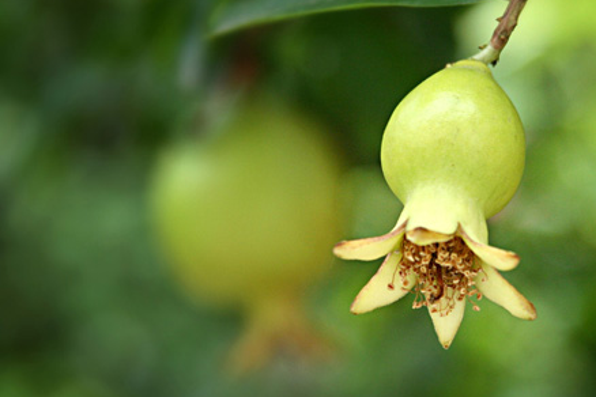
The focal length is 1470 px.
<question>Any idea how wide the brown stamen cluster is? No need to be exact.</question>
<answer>13 millimeters</answer>
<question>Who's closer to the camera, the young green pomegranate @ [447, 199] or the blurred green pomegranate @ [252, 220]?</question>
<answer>the young green pomegranate</answer>
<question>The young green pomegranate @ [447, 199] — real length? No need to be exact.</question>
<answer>45 millimeters</answer>
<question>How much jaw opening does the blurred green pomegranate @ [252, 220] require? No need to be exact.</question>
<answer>48 millimeters</answer>
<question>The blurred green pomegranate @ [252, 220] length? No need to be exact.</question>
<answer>67 millimeters</answer>
